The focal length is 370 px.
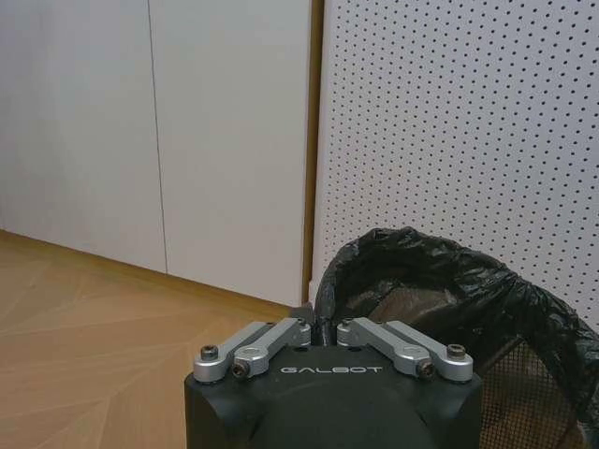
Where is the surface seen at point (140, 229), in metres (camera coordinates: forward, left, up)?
(0.989, 0.430, 0.003)

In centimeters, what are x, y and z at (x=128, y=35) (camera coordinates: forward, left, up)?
(85.6, 40.3, 46.0)

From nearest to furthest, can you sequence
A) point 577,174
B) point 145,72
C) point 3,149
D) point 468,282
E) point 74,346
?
point 468,282
point 577,174
point 74,346
point 145,72
point 3,149

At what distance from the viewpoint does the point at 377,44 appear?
0.65m

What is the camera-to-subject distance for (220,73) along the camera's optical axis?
2.559ft

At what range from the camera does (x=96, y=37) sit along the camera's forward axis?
2.935 ft

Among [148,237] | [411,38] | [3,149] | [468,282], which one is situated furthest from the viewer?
[3,149]

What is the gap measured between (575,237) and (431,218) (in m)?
0.22

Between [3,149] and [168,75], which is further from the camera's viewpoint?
[3,149]

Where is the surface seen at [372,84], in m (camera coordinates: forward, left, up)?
(0.666, -0.131, 0.266)

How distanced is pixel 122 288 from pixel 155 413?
52.8 centimetres

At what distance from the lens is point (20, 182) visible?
3.804 ft

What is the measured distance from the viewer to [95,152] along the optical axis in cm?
99.1

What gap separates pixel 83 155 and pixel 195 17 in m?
0.51

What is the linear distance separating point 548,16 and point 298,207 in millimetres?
515

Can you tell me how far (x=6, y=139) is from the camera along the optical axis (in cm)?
113.3

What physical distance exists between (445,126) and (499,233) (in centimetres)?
20.4

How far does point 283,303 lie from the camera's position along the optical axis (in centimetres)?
85.4

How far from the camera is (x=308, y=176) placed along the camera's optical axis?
76.6cm

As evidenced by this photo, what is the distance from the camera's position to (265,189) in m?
0.80

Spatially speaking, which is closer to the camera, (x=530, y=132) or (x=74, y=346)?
(x=530, y=132)

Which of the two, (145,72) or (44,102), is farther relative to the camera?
(44,102)

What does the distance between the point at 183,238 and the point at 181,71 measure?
0.39 meters
